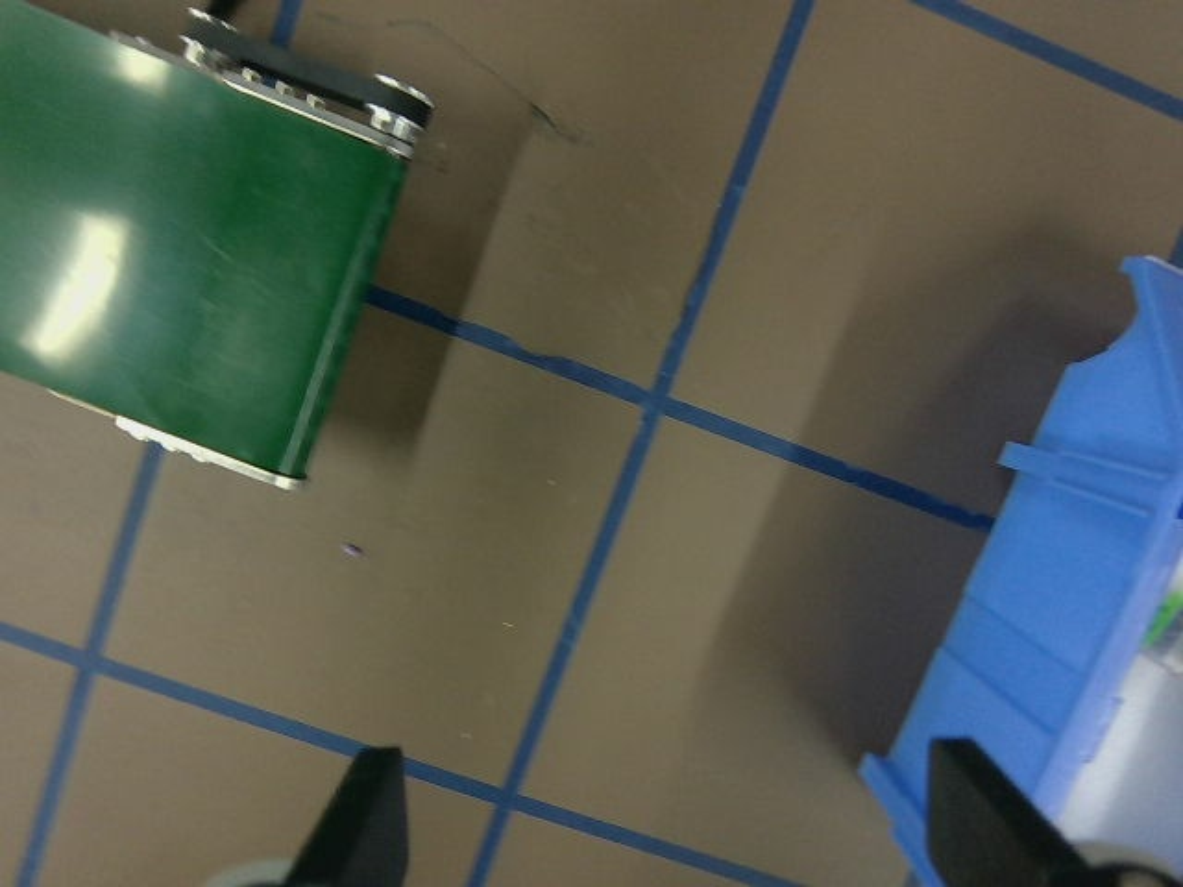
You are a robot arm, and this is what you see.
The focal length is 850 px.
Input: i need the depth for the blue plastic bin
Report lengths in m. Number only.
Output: 0.383
